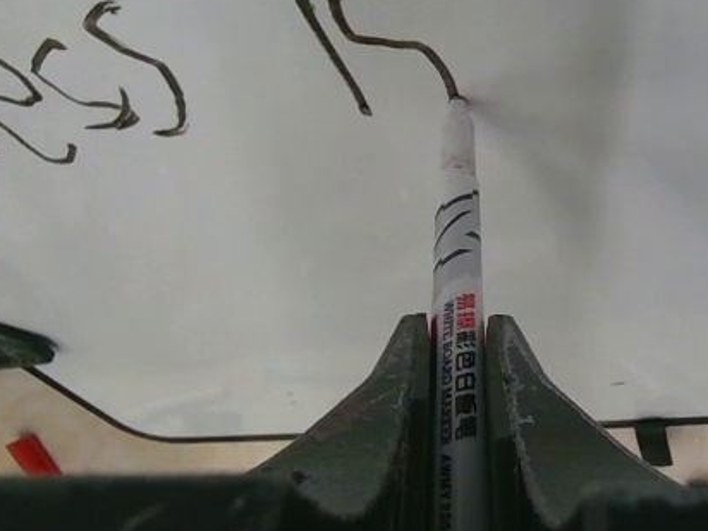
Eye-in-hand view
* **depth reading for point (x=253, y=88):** 19.4 cm.
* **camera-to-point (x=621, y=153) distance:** 18.4 cm.
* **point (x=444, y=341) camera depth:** 12.1 cm.
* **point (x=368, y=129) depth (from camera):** 19.7 cm.
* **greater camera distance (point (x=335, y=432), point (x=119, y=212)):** Point (x=119, y=212).
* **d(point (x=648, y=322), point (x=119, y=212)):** 18.0 cm.
